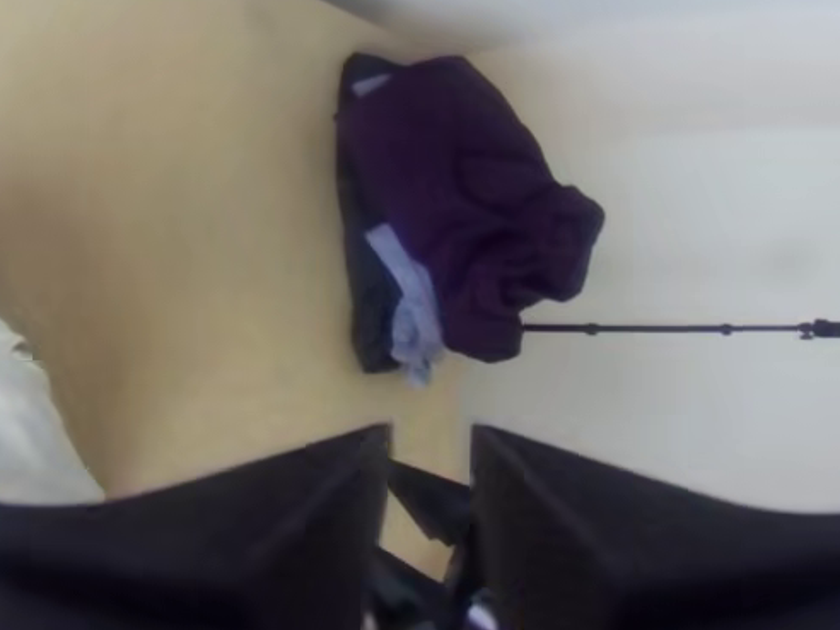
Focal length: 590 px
Give an estimate of the overall length of the fabric seen at <495, 224>. Give it in centimetres. Tell me briefly. About 24.8 centimeters, I think.
Could you estimate how far the fabric seen at <495, 224> is from the camera in centimetres? Tell me briefly. Roughly 51.6 centimeters from the viewpoint.
